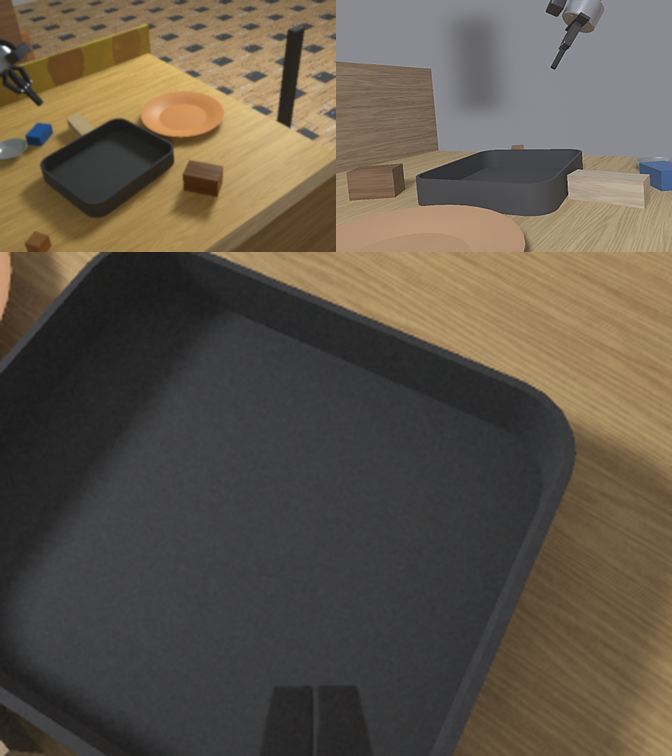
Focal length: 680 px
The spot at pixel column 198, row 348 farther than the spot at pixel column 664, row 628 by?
Approximately 67 millimetres.
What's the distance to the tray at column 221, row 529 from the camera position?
Maybe 371 millimetres.
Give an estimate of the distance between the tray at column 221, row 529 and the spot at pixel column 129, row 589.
Best guess: 56 millimetres.
